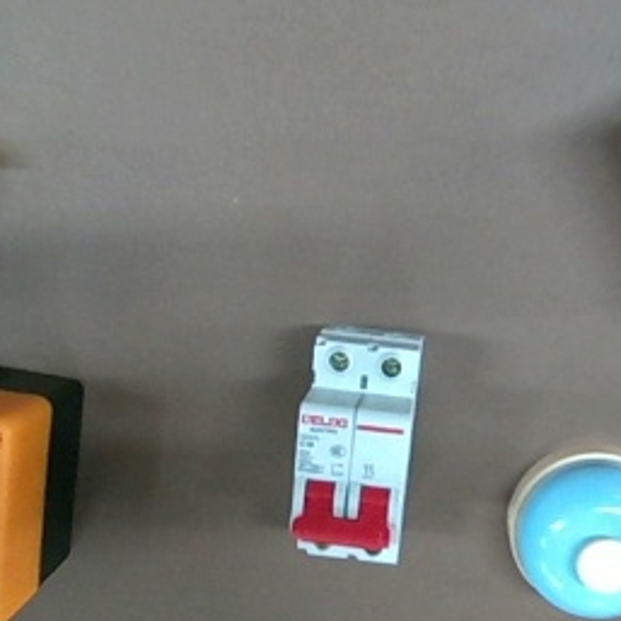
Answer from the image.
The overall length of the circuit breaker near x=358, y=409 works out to 7.6 cm.
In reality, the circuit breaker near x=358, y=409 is 3.5 cm wide.
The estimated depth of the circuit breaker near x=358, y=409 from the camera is 29.8 cm.
